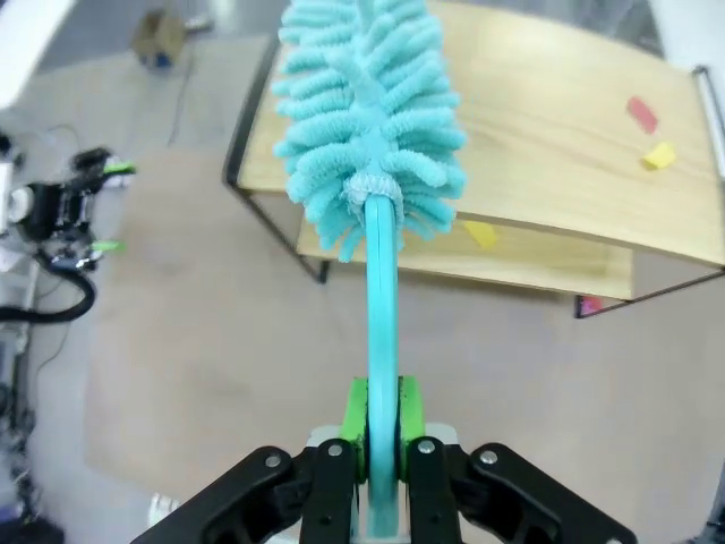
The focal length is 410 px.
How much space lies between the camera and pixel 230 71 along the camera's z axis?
5.634ft

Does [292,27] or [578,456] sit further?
[578,456]

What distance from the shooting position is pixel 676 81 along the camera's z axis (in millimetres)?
264

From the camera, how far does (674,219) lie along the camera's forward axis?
0.798ft

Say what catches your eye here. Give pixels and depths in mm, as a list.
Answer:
- teal duster [368,126]: 128 mm

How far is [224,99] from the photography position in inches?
66.32

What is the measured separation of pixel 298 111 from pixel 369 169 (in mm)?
37

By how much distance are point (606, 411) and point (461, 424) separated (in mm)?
239

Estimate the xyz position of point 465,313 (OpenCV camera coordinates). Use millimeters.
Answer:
(151, 47, 581)

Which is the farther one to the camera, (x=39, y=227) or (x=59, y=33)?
(x=59, y=33)

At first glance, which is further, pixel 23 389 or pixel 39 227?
pixel 23 389

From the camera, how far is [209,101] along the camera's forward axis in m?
1.691

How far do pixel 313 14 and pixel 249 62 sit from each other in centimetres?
189.6

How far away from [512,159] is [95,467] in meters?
0.781

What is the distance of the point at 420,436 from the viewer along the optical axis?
0.359ft

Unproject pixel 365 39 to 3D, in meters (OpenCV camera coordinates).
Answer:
(0.002, -0.091, 0.135)

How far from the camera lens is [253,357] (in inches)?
23.26

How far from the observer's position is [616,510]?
1.649ft
